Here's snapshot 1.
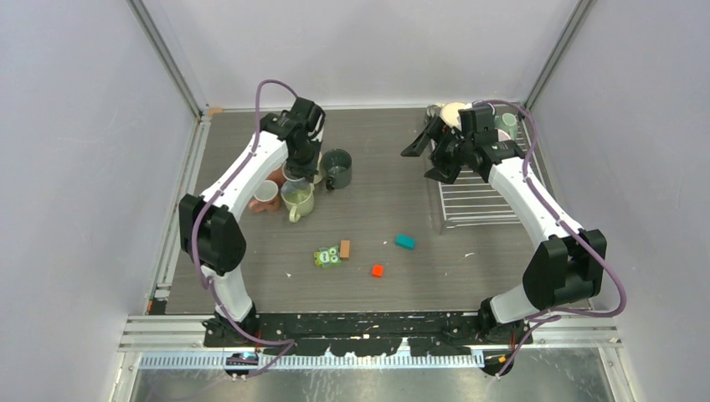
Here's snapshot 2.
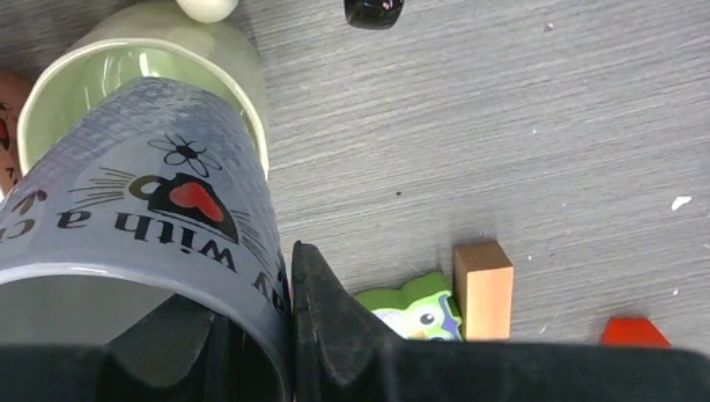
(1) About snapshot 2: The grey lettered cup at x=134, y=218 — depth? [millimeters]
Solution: The scene depth at the grey lettered cup at x=134, y=218 is 96mm.
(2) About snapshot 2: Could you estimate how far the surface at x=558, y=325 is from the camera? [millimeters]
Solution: The estimated depth of the surface at x=558, y=325 from the camera is 376mm.
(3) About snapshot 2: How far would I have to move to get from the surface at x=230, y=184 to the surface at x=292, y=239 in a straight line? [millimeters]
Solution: Straight-line distance, the surface at x=230, y=184 to the surface at x=292, y=239: 206mm.
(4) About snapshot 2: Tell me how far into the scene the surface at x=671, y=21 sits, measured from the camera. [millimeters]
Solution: The z-distance from the camera to the surface at x=671, y=21 is 288mm.
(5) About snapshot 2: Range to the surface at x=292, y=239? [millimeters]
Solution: From where the picture was taken, the surface at x=292, y=239 is about 323mm away.
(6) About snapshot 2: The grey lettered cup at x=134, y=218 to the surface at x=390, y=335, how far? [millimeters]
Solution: The distance of the grey lettered cup at x=134, y=218 from the surface at x=390, y=335 is about 46mm.
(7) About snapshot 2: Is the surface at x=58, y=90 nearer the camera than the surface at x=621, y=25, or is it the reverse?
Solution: Between the surface at x=58, y=90 and the surface at x=621, y=25, the lens is nearest to the surface at x=58, y=90.
